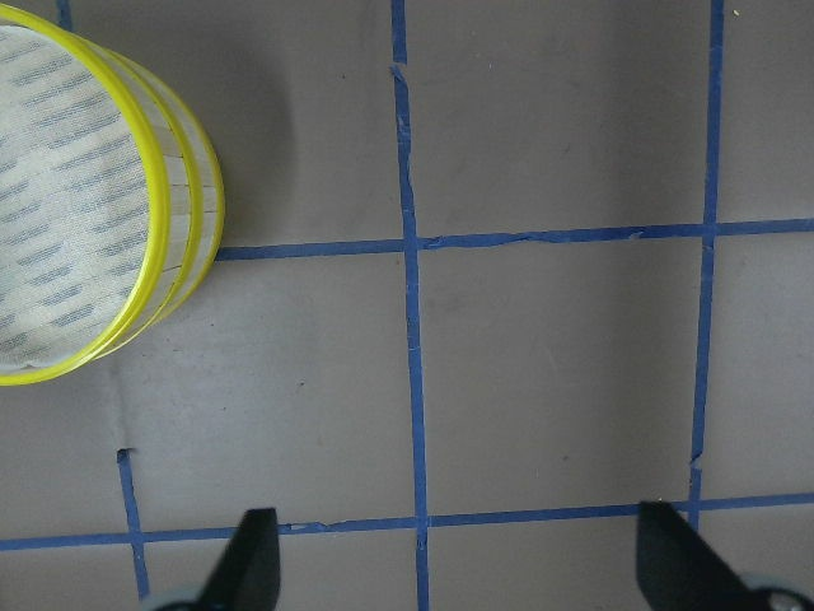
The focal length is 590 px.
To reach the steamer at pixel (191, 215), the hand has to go left.
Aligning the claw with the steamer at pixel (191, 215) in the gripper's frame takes 151 millimetres to the left and 95 millimetres up.
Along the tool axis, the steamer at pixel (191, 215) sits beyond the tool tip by 223 millimetres.
